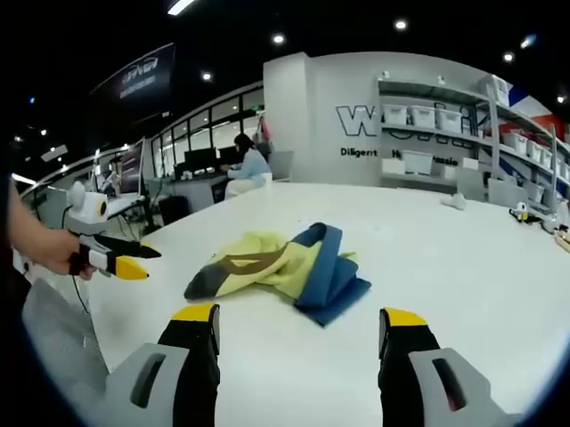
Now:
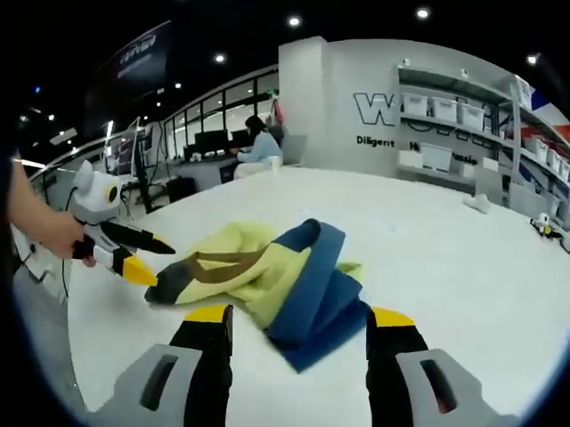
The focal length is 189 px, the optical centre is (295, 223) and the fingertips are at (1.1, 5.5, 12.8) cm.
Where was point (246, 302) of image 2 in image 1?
[275, 285]
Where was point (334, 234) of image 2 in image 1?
[334, 231]
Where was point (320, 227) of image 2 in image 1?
[326, 227]
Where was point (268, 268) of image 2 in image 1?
[289, 259]
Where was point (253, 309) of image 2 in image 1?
[281, 289]
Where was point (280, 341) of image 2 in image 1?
[306, 306]
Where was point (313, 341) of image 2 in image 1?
[330, 304]
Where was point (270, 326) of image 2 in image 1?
[298, 297]
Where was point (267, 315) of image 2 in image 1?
[293, 291]
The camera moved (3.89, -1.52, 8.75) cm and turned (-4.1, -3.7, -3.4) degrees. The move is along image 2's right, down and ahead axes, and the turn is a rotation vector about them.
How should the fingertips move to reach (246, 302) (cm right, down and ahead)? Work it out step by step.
In image 1: (275, 285)
Lens distortion: too large to triangulate
Estimated depth ≈ 19.9 cm
Right of the camera ≈ -5.6 cm
Down from the camera ≈ 9.1 cm
From the fingertips = (right, down, depth) - fingertips = (-5.6, 9.1, 19.9) - (1.1, 5.5, 12.8) = (-6.7, 3.6, 7.1) cm
Is that point where the fingertips would close? no
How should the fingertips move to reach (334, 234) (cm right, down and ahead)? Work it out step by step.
In image 1: (334, 231)
Lens distortion: small
With the camera's turn undone = (334, 231) rotated by (4.1, 3.7, 3.4) degrees = (347, 220)
Parallax in y = 220 - 234 = -14 px
Pixels from centre = 220 - 223 = -3 px
Depth = (focal length · move down - pixels from centre · move ahead) / parallax = (189 · (-1.52) - (-3) · 8.75) / (-14) = (-287.28 - (-26.25)) / (-14) = -261.03 / (-14) = 18.6 cm
Right of the camera = (x - centre x) · depth / focal length = (334 - 295) · 18.6 / 189 = 3.8 cm
Down from the camera = (y - centre y) · depth / focal length = (234 - 223) · 18.6 / 189 = 1.1 cm
From the fingertips = (right, down, depth) - fingertips = (3.8, 1.1, 18.6) - (1.1, 5.5, 12.8) = (2.7, -4.4, 5.8) cm
Is that point where the fingertips would close? no
